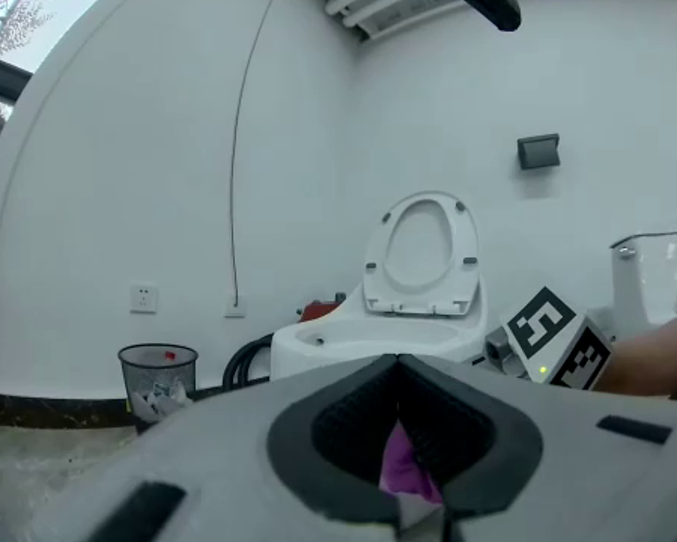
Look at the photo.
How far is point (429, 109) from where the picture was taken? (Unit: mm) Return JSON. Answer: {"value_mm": 1029}
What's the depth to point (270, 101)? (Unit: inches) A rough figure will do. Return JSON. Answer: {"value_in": 38}
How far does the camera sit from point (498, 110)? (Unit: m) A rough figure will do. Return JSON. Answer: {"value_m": 0.77}
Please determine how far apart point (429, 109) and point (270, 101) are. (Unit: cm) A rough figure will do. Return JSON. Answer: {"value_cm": 88}
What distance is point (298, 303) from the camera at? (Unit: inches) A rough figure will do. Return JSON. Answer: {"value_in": 45}
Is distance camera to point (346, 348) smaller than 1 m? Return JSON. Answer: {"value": true}
